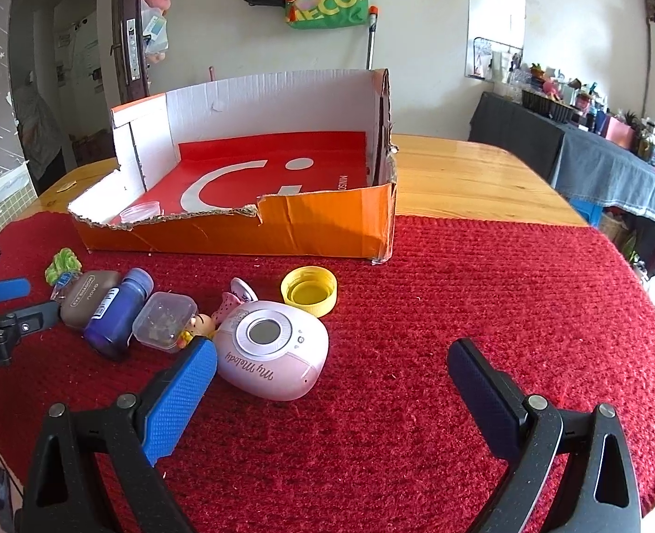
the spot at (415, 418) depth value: 10.9 cm
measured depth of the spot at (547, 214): 24.7 cm
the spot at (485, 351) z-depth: 13.1 cm
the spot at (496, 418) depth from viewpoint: 6.4 cm
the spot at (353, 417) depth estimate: 11.2 cm
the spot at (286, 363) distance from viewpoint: 10.9 cm
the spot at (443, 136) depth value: 121.1 cm
